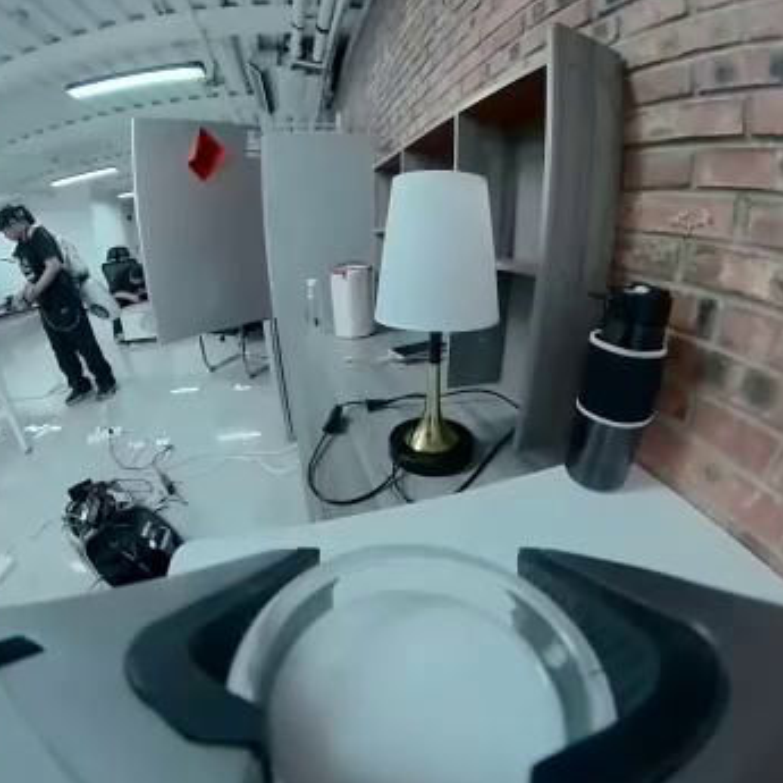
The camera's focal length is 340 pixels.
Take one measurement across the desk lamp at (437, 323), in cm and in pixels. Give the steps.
Real size ~ 13.2 cm
Edges: (382, 323), (495, 323)
Size in the image = 495 - 382 = 113 px
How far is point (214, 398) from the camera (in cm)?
227.0
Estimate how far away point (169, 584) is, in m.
0.068
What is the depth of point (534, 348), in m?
0.458
